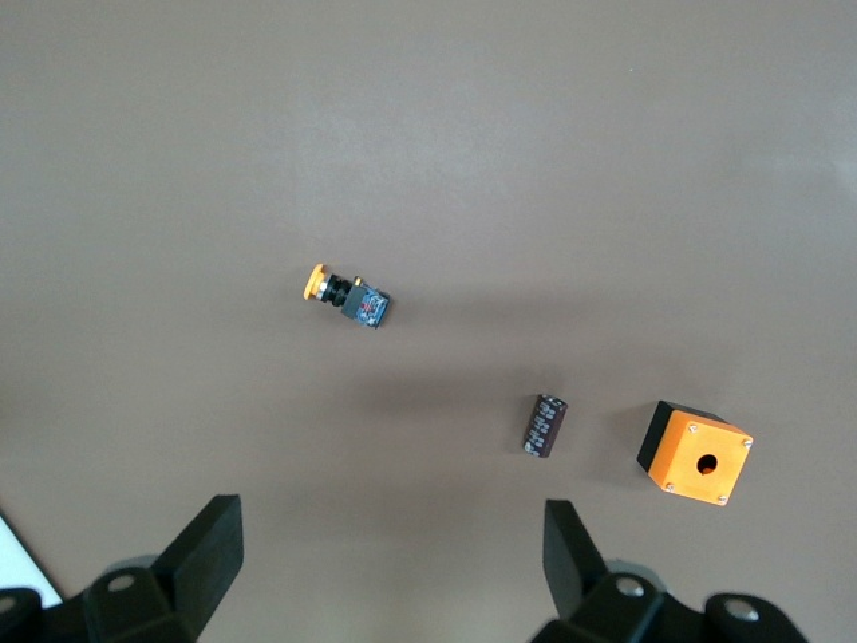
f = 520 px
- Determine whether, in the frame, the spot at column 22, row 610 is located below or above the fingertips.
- Below
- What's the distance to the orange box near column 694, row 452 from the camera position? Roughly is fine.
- 51 centimetres
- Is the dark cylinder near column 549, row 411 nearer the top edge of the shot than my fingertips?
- Yes
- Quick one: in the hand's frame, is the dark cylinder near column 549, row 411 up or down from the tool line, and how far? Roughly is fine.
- Down: 7 centimetres
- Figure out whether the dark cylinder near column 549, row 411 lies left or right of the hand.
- Right
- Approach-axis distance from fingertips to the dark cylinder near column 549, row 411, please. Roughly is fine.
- 37 centimetres
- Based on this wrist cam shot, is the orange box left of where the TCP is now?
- No
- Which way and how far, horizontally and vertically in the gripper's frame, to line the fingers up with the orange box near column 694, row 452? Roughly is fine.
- Right: 27 centimetres, down: 11 centimetres
